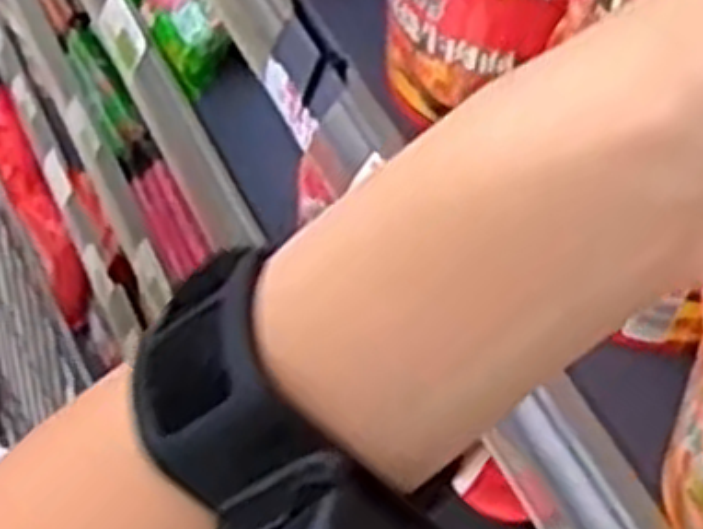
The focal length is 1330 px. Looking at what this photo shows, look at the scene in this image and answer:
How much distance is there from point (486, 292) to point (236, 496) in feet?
0.221

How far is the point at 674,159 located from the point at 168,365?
104 mm

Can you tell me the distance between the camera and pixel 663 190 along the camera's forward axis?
0.189 metres

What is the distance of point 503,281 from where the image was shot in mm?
211

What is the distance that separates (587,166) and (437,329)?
0.044 meters

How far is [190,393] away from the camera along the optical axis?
24.0 cm

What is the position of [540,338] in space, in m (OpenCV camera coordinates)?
(0.031, 0.012, 0.221)

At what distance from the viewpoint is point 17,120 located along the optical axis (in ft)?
5.480

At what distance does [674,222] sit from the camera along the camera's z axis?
0.196 meters

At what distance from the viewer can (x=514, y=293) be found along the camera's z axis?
0.696 ft

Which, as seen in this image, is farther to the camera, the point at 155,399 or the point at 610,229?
the point at 155,399

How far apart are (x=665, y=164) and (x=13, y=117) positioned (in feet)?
5.142

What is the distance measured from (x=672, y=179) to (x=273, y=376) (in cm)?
8.0

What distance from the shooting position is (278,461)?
0.240 m

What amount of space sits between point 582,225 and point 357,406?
5.6 cm

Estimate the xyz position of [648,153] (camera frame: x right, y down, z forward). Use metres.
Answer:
(0.041, -0.015, 0.184)

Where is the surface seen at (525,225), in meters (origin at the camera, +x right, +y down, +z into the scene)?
(0.026, -0.006, 0.202)

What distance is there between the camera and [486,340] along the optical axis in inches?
8.67

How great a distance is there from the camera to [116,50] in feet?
3.599
